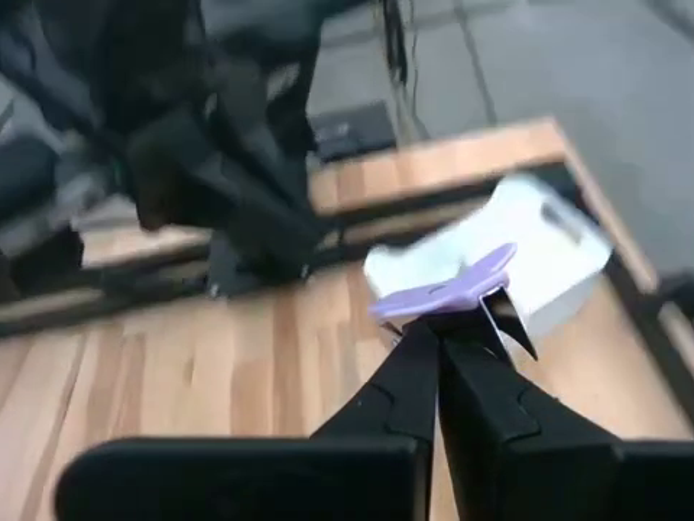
### How far does the camera sit from the surface at (x=307, y=414) in cm?
Approximately 45.2 cm.

### Is the surface at (x=32, y=206) out past 7.9 cm from the camera? (Y/N)
Y.

### I want to know how far the surface at (x=370, y=222) is from the camera. (Unit: cm)
Approximately 57.4 cm.

### Which object lies further away from the lens, the surface at (x=396, y=285) or the surface at (x=97, y=152)?
The surface at (x=396, y=285).

### the depth at the surface at (x=693, y=210) in cm?
Approximately 148.9 cm.

### How far away from the viewer does the surface at (x=219, y=418) sit in cm?
Approximately 47.0 cm.

